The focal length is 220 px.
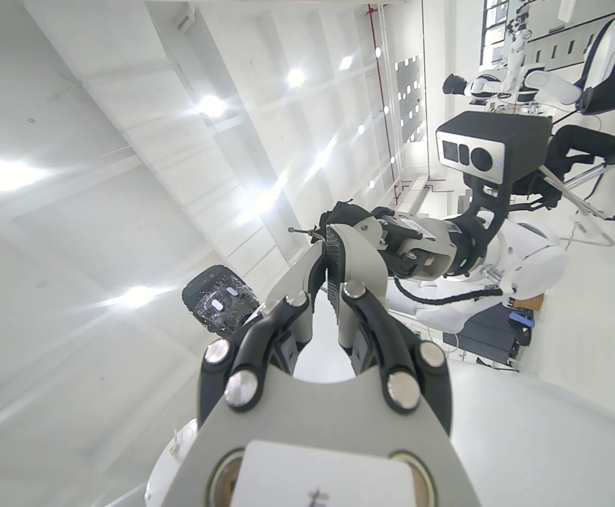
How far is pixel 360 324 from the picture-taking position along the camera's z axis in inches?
3.20

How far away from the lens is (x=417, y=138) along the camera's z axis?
6795 millimetres

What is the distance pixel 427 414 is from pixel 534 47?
3.578 m

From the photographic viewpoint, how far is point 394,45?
5.776 metres

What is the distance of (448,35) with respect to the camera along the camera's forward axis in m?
4.906

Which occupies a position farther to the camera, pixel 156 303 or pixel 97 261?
pixel 156 303

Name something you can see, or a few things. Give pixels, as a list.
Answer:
- zip tie [302,231]

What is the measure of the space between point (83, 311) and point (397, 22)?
27.982 ft

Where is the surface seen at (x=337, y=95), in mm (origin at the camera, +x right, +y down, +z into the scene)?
(260, -3323, 4995)

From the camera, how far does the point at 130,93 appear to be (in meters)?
2.642

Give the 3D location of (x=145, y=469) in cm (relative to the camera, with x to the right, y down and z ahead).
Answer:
(-291.5, 375.8, 342.4)

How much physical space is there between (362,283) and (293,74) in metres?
5.253

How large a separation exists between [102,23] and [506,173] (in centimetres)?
406.8

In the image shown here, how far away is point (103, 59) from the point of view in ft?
7.739

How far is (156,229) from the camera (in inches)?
130.90

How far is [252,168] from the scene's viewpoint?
413.5cm

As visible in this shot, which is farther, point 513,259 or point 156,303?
point 156,303
